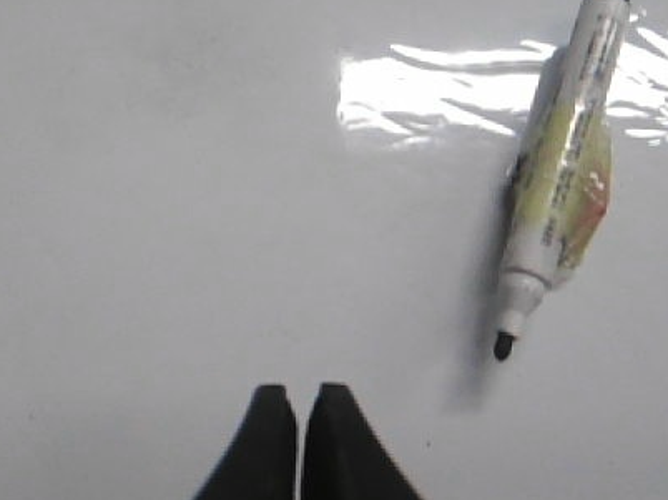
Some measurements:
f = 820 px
[request] How far left or right of the fingertips is the uncapped white marker at (562, 175)? (in m)
[reply] The off-center distance of the uncapped white marker at (562, 175) from the gripper centerline is 0.081 m to the right.
